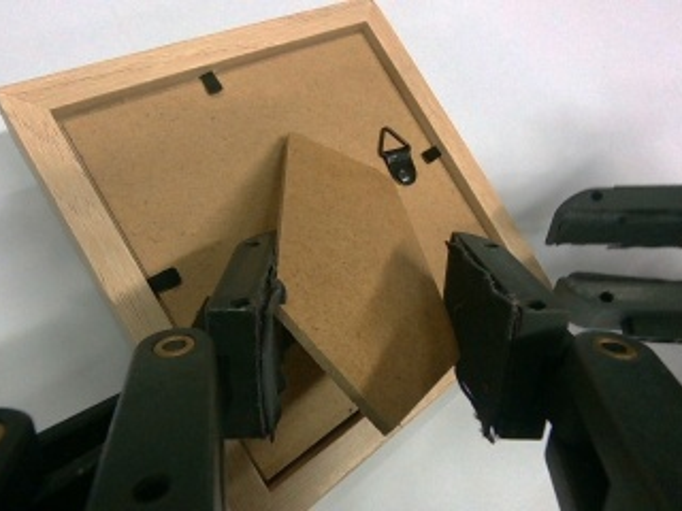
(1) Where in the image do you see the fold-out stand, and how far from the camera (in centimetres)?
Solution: x=352, y=277, 8.7 centimetres
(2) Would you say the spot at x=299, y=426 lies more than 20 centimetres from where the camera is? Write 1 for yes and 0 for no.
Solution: 0
